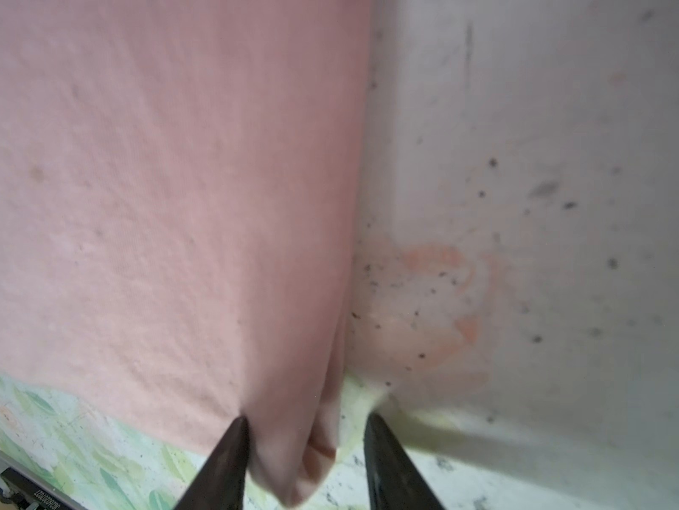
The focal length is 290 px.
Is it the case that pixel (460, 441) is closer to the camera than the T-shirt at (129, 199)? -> No
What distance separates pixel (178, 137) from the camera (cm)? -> 5.8
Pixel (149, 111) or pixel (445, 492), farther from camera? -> pixel (445, 492)
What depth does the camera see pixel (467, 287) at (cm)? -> 7.1
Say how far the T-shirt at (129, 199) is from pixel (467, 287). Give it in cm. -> 8.4
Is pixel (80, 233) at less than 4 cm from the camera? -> No
